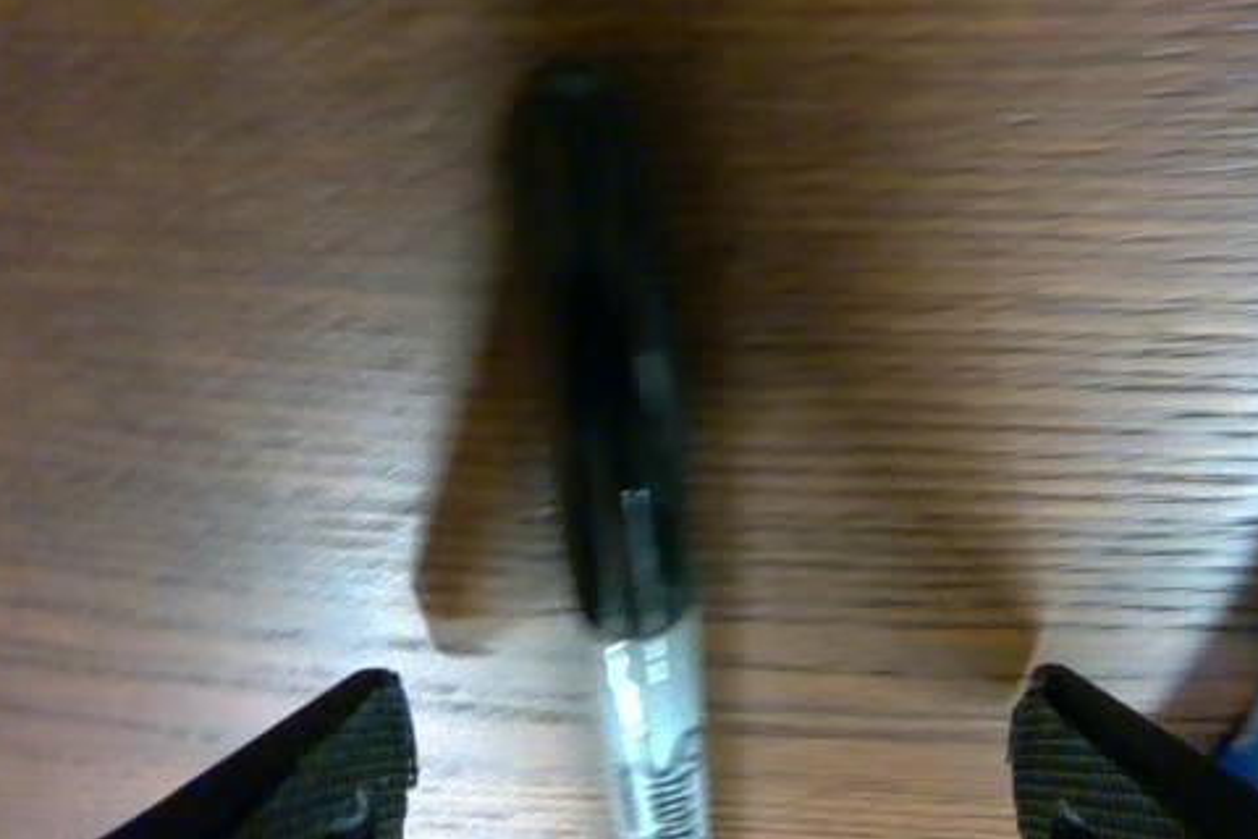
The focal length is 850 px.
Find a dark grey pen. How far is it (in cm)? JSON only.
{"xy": [585, 224], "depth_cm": 6.9}
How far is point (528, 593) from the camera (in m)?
0.097
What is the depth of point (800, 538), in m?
0.089
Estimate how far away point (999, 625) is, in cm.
9.3
